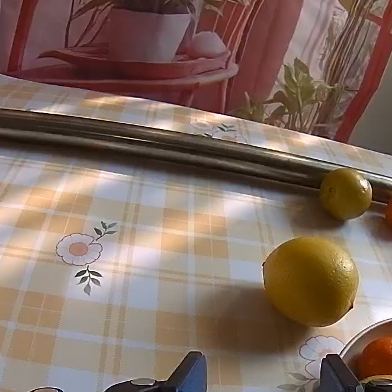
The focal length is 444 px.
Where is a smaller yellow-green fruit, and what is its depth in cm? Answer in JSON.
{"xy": [344, 193], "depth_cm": 37.9}
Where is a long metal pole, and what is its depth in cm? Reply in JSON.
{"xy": [150, 148], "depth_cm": 37.1}
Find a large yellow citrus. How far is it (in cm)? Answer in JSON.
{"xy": [309, 281], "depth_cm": 26.1}
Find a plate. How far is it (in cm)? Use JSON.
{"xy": [367, 331], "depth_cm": 26.2}
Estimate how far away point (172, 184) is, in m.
0.368
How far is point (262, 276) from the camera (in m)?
0.315
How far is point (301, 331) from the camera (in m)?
0.286
